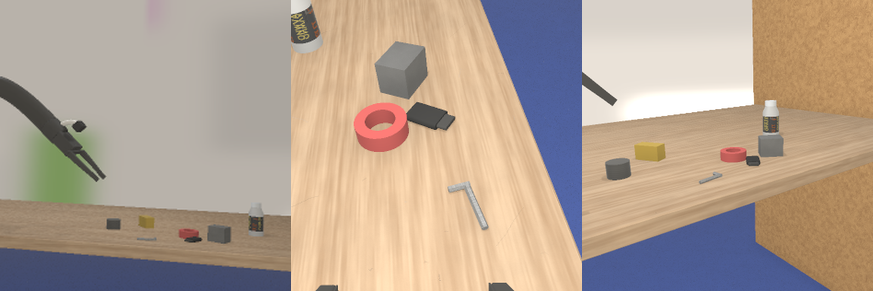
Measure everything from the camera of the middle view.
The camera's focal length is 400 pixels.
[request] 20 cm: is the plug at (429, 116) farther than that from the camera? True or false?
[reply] True
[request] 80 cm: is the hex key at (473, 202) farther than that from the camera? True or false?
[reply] False
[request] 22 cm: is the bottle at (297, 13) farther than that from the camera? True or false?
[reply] True
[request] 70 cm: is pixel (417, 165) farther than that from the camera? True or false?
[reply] False
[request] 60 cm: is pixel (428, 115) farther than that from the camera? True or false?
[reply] False
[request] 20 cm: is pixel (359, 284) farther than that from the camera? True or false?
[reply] True
